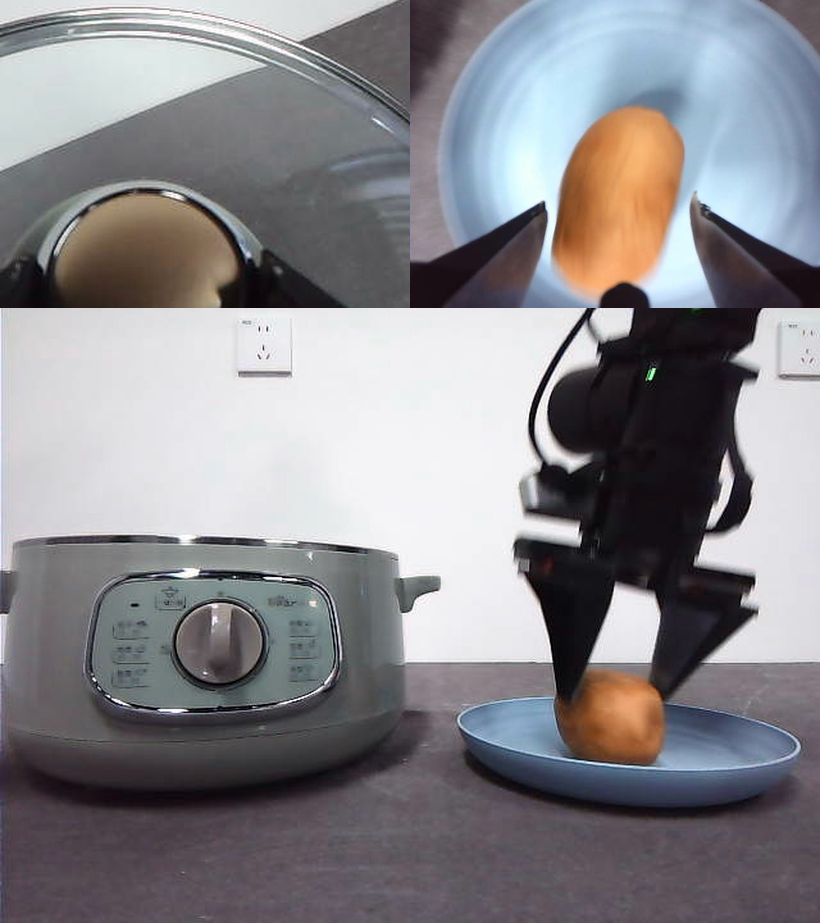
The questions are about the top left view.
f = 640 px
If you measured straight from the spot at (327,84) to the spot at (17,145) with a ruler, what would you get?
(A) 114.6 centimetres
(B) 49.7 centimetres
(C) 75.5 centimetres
(B) 49.7 centimetres
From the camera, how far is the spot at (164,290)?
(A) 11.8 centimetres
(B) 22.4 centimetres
(A) 11.8 centimetres
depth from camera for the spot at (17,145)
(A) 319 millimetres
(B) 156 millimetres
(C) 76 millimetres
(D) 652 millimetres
(D) 652 millimetres
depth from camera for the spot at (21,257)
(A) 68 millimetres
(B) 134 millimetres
(B) 134 millimetres
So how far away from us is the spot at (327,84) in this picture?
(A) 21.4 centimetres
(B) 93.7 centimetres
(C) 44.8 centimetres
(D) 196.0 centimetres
(A) 21.4 centimetres
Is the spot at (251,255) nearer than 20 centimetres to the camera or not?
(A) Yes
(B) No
(A) Yes
